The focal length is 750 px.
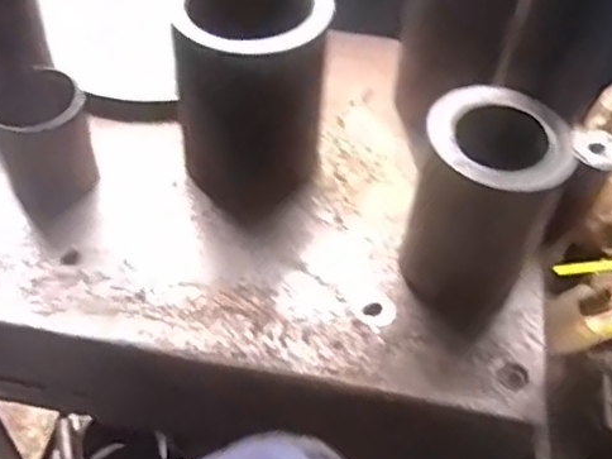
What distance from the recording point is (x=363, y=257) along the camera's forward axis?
56.4 centimetres

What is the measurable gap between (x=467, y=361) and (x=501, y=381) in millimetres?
26

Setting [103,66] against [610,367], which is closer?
[610,367]

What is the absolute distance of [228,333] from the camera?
1.701ft

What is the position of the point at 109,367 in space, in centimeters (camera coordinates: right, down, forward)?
(-19.2, 13.4, 73.4)

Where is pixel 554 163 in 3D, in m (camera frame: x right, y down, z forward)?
(0.147, -0.039, 0.446)

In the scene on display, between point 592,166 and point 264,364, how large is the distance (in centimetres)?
27.2

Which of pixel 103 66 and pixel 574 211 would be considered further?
pixel 103 66

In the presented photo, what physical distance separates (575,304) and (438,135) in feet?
0.846

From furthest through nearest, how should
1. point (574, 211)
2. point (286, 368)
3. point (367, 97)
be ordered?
1. point (367, 97)
2. point (574, 211)
3. point (286, 368)

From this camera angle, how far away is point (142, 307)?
530 mm

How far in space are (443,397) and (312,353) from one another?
9.0cm

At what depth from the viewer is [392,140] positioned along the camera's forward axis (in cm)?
65.5

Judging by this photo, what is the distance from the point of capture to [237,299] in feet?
1.760

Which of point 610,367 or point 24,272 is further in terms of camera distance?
point 610,367

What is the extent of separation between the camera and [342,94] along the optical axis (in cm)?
66.9

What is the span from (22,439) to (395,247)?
58.3 cm

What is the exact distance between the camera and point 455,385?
50.7 centimetres

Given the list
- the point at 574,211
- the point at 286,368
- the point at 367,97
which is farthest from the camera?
the point at 367,97

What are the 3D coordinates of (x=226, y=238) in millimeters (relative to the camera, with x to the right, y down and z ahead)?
(-60, 6, 567)

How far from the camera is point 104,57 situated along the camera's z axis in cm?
72.3

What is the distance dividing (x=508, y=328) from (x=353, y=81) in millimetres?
273

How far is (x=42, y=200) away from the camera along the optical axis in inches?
23.01
